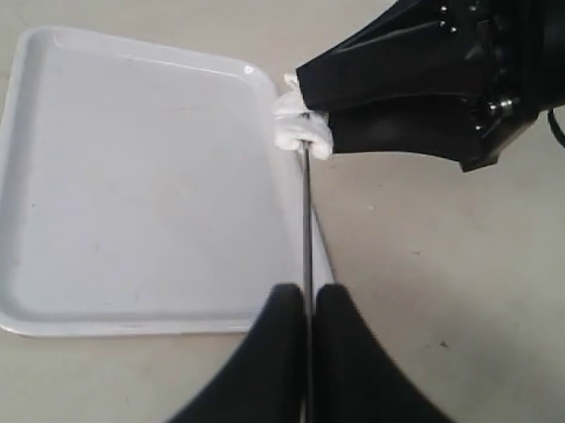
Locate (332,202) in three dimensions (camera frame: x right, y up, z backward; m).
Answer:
(0.037, 0.007, -0.425)

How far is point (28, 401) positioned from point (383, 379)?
0.760ft

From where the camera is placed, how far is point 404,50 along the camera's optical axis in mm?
212

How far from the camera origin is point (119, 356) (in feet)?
0.965

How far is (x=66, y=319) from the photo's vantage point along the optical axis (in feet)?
0.971

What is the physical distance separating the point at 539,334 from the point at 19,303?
33.3 centimetres

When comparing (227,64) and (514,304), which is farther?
(227,64)

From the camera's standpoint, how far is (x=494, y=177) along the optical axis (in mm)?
526

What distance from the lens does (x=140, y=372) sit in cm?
29.3

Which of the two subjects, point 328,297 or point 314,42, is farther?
point 314,42

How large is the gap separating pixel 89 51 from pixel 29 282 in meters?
0.209

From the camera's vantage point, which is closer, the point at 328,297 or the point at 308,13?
the point at 328,297

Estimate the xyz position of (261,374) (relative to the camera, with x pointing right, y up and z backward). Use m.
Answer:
(-0.003, -0.023, -0.083)

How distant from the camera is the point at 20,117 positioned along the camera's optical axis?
1.206ft

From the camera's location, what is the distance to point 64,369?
28.1 cm

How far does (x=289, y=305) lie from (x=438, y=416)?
0.037 m

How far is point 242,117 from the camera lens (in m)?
0.452
